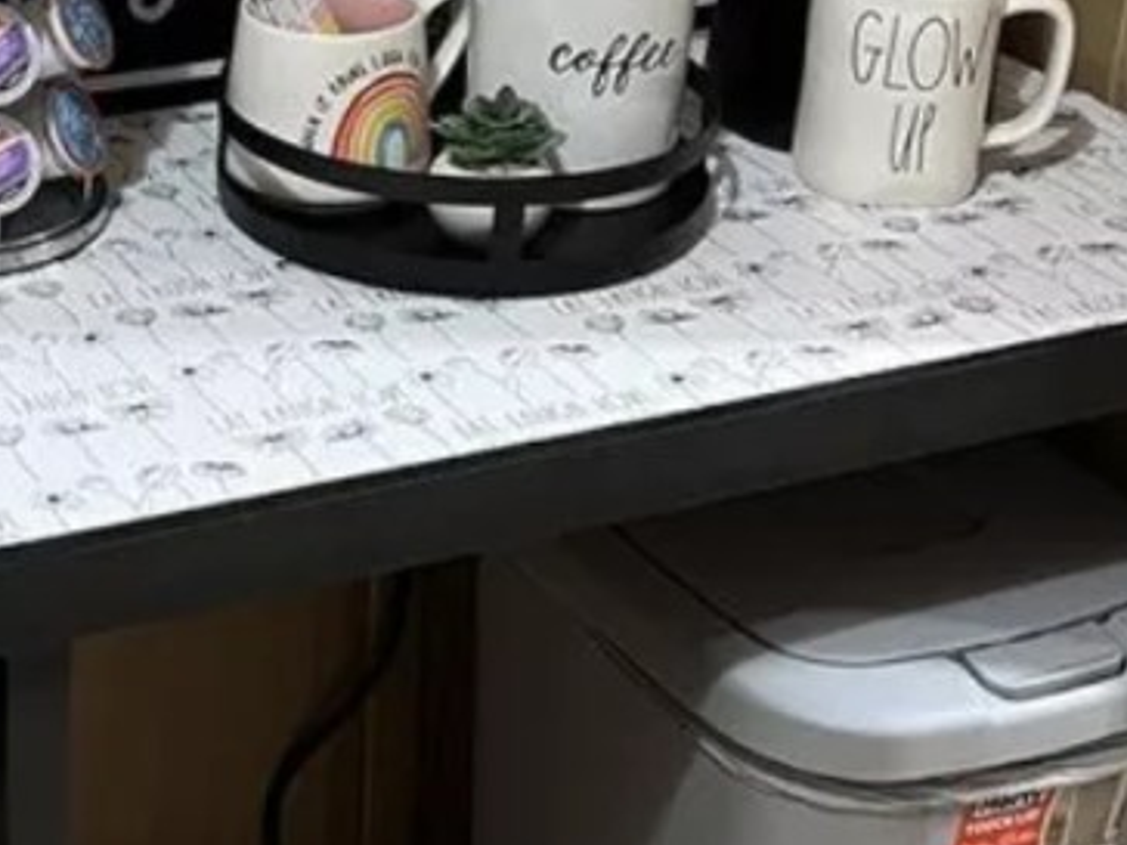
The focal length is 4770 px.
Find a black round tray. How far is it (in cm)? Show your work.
Location: (515, 202)
Edges: (230, 215), (707, 208)
Apparent size = √((707 - 230)² + (215 - 208)²) = 477 px
Physical size ≈ 21.9 cm
Distance = focal length × physical size / apparent size = 4770 × 21.9 / 477 = 219.0 cm
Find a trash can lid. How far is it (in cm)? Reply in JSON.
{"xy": [914, 617], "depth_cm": 230.8}
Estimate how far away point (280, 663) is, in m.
2.692
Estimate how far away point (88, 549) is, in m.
1.995
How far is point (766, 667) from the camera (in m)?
2.284
